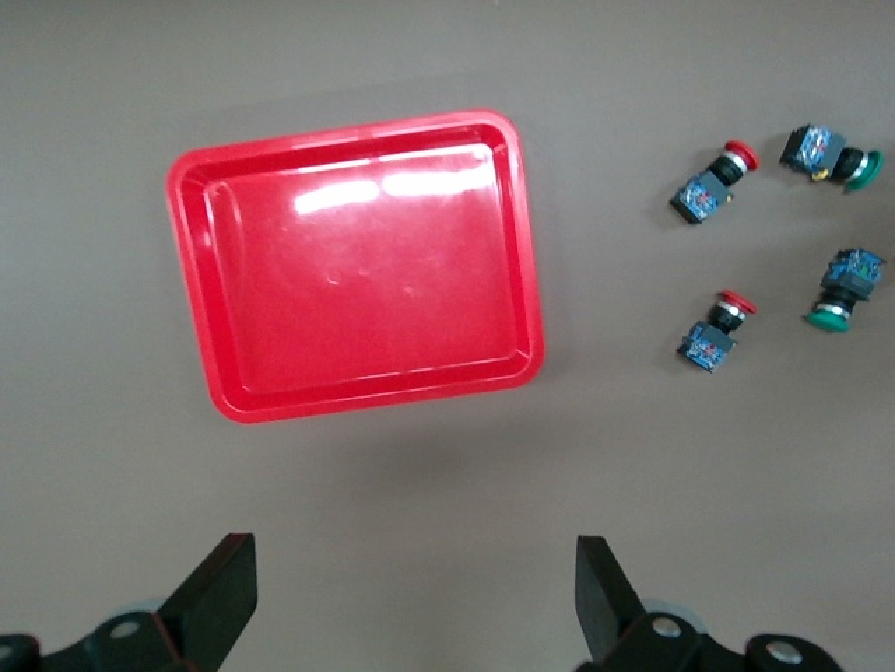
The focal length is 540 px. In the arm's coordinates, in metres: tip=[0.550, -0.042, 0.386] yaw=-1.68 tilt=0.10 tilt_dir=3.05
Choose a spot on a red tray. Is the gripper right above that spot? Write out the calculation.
Red tray: at (358, 259)
Where the gripper would land: (441, 331)
Offset right in the picture ≈ -0.080 m
Offset up in the picture ≈ 0.073 m
Picture right, in the arm's axes = (cos(yaw), sin(yaw)) = (cos(-1.68), sin(-1.68)) = (-0.109, -0.994)
Picture up, in the arm's axes = (-sin(yaw), cos(yaw)) = (0.994, -0.109)
Move = offset right · picture right + offset up · picture up = -0.080 · (-0.109, -0.994) + 0.073 · (0.994, -0.109) = (0.081, 0.072) m
Goal = tip + move = (0.550, -0.042) + (0.081, 0.072) = (0.631, 0.030) m
Length of the move = √(0.081² + 0.072²) = 0.108 m
Lined up (within 0.02 m)? 0.108 ≥ 0.02, so no
